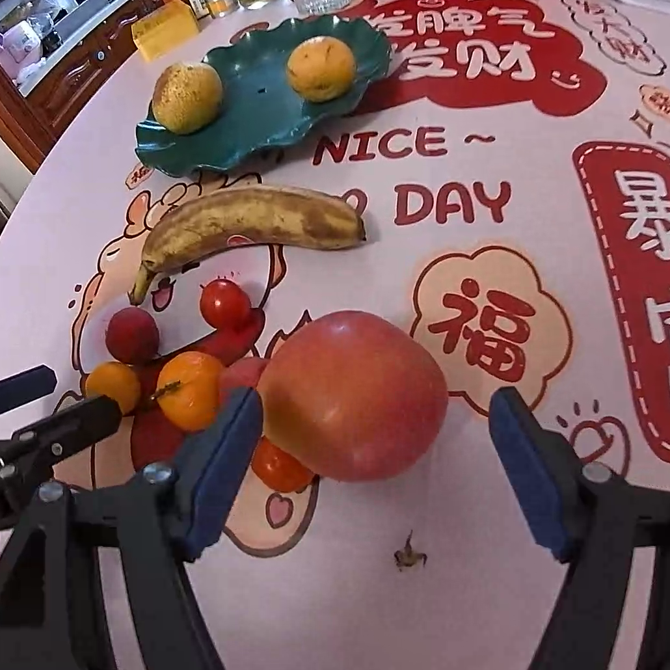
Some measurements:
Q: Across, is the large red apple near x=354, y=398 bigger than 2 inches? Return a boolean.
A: True
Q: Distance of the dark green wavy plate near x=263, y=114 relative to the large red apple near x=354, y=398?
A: Looks like 10.5 inches.
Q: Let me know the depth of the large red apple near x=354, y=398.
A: That's 4.6 inches.
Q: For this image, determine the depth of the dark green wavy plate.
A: That's 11.7 inches.
